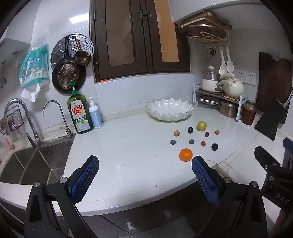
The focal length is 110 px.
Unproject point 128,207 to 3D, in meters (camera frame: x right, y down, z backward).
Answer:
(-0.047, 0.222, -0.241)

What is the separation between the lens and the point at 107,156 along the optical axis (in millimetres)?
413

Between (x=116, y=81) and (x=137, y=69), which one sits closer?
(x=116, y=81)

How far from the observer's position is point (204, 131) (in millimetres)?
503

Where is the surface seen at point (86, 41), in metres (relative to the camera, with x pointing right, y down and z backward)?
(-0.351, -0.489, -0.463)

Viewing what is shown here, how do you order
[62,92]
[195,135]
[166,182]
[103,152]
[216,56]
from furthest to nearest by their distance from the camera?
1. [216,56]
2. [62,92]
3. [195,135]
4. [103,152]
5. [166,182]

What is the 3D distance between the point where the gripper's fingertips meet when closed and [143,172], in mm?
237

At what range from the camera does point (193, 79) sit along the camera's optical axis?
0.83 metres

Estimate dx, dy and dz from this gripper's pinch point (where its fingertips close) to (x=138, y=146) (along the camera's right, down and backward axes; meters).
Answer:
(-0.029, 0.056, -0.325)

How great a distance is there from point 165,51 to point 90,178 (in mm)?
916

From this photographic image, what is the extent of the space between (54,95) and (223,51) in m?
1.17

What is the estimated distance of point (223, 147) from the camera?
1.258ft

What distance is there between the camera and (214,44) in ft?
1.86

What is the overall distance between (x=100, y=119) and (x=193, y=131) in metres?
0.51

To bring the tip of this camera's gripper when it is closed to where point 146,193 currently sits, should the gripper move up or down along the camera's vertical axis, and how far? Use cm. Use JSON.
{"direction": "down", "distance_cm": 15.3}

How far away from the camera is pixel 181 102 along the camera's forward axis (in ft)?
2.47

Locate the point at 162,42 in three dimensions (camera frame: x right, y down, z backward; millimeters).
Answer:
(129, -633, -690)

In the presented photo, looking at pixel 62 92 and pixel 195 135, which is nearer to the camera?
pixel 195 135

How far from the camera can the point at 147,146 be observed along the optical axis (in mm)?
455

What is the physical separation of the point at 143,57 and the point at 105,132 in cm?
56.7

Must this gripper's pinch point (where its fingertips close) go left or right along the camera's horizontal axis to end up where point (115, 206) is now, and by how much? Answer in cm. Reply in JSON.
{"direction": "left", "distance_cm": 7.8}

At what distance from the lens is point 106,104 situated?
68.9 centimetres

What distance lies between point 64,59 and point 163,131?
2.276ft

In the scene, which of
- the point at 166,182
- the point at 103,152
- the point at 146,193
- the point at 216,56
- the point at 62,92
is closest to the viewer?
the point at 146,193

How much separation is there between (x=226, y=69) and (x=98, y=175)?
947mm

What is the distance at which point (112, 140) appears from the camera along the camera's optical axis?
1.678ft

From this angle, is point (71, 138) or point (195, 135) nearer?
point (195, 135)
